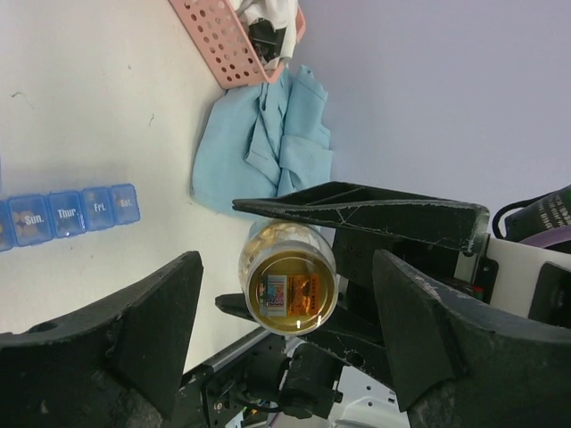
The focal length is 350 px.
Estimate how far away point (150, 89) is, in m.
0.405
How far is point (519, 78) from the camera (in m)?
0.582
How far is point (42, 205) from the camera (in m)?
0.276
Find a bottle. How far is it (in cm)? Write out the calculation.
Location: (286, 267)
Edges: (288, 222), (288, 334)
Apparent size = 334 - 222 = 112 px
Real size ≈ 5.1 cm
Depth = focal length · real size / apparent size = 350 · 5.1 / 112 = 15.9 cm
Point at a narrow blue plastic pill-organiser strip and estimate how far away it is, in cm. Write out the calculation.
Location: (32, 218)
Edges: (62, 191), (71, 236)
Apparent size = √((71 - 62)² + (236 - 191)²) = 46 px
Real size ≈ 3.8 cm
Depth = focal length · real size / apparent size = 350 · 3.8 / 46 = 28.9 cm
